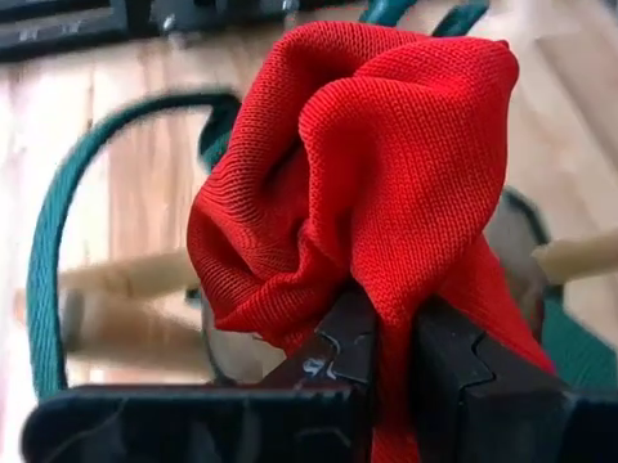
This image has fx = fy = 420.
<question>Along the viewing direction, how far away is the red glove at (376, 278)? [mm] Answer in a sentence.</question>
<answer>The depth is 87 millimeters.</answer>
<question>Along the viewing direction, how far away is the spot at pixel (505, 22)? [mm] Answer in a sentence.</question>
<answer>The depth is 385 millimeters.</answer>
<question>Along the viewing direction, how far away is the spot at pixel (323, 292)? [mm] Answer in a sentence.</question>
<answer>The depth is 98 millimeters.</answer>
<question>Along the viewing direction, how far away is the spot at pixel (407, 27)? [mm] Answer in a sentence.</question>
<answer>The depth is 395 millimeters.</answer>
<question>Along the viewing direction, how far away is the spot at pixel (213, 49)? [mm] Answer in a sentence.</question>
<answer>The depth is 391 millimeters.</answer>
